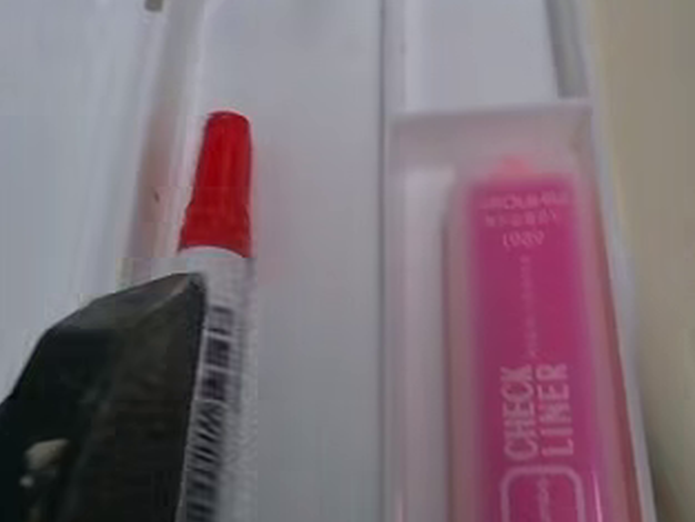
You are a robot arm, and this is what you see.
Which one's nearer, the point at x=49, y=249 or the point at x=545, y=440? The point at x=545, y=440.
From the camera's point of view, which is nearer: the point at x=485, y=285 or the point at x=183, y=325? The point at x=183, y=325.
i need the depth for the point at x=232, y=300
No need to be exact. 0.15 m.
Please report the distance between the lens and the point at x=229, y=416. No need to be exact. 0.14 m.
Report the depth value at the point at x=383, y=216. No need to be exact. 0.16 m.
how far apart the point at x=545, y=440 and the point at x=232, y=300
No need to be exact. 0.06 m.
